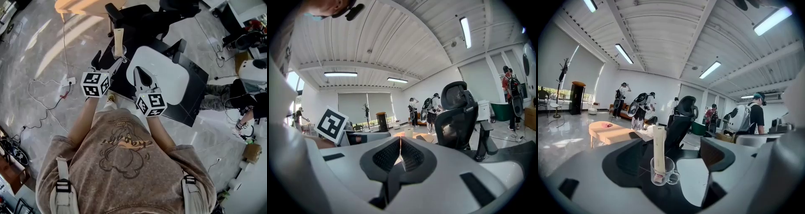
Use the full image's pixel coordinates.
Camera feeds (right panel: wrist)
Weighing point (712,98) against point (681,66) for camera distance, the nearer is point (681,66).
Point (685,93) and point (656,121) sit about 2.19 m from each other.
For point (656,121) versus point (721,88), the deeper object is point (721,88).
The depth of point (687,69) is 2.64 m.
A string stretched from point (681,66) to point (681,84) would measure 1.30 m.
